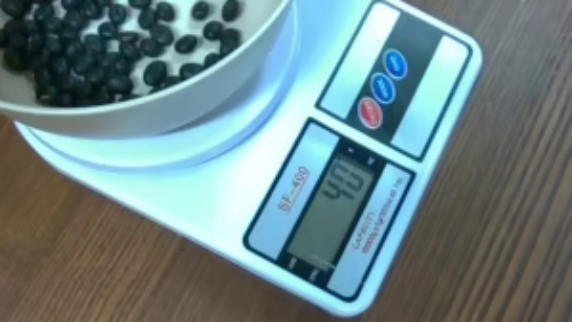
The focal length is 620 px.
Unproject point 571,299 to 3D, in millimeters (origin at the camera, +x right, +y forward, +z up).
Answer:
(131, 283, -64)

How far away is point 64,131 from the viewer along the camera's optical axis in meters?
0.221

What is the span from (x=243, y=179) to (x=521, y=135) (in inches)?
5.57

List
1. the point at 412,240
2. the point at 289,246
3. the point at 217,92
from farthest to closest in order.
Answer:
the point at 412,240, the point at 289,246, the point at 217,92

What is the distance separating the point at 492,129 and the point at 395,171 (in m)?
0.063

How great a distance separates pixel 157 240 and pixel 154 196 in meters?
0.027

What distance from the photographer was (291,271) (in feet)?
0.873

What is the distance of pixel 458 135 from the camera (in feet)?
1.021

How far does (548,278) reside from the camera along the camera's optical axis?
0.286 m

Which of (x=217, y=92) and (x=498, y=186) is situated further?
(x=498, y=186)

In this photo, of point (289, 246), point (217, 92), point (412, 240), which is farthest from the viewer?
point (412, 240)

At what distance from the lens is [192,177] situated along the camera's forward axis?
27.7 centimetres

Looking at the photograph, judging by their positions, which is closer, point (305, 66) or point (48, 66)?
point (48, 66)

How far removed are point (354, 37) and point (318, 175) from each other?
0.072 metres

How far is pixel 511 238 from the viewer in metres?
0.293

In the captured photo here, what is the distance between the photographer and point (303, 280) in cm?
26.5

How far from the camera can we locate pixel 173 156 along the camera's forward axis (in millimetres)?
268

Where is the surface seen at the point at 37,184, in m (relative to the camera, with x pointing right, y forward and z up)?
(-0.122, 0.300, -0.012)

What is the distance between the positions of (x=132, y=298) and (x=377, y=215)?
11.8 centimetres

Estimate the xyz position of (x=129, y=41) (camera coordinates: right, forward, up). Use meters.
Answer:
(-0.070, 0.280, 0.053)

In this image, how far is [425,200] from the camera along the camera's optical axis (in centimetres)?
29.9

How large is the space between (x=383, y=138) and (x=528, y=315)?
10.4 centimetres

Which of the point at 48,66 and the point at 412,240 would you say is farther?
the point at 412,240
